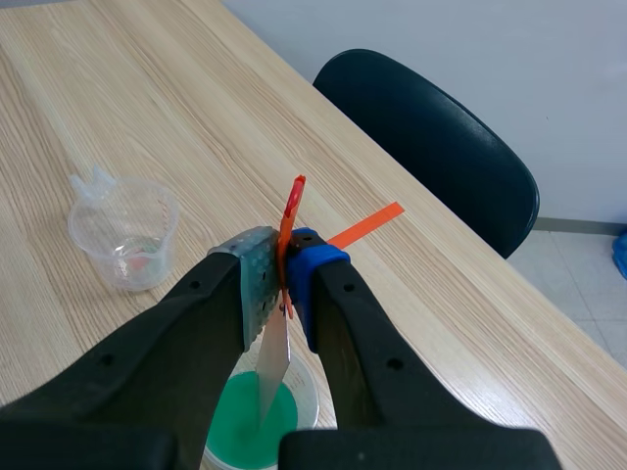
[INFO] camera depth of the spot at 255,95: 61.7 centimeters
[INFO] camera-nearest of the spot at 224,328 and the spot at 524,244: The spot at 224,328
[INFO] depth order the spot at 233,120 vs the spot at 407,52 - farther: The spot at 407,52
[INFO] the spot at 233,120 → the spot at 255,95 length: 7.6 centimeters
